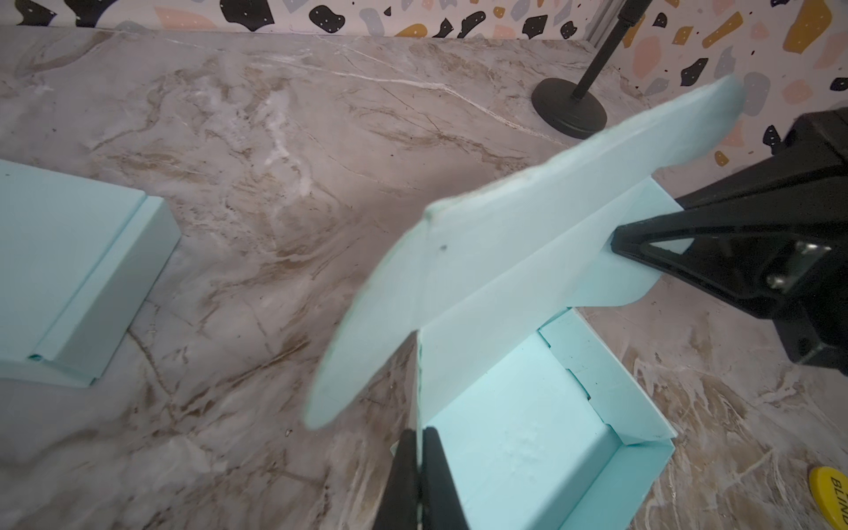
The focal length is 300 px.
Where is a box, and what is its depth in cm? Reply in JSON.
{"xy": [89, 236], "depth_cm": 16.9}
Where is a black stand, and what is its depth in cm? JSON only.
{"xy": [572, 111], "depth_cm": 41.8}
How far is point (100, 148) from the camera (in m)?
0.243
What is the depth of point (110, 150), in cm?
24.4
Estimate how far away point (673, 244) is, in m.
0.161
